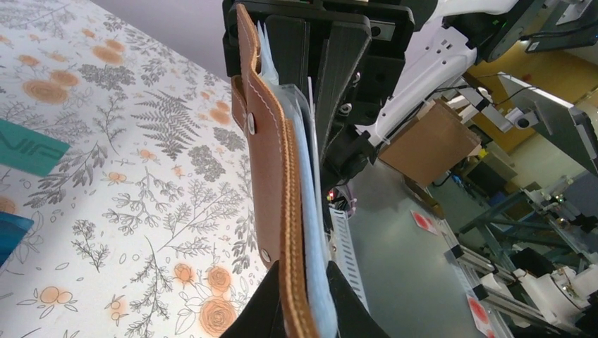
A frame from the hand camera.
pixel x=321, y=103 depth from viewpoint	13.3 cm
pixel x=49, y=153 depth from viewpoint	30.9 cm
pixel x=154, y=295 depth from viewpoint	27.8 cm
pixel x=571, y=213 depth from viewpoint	291.8 cm
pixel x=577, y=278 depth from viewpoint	82.8 cm
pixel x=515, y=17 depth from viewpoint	38.3 cm
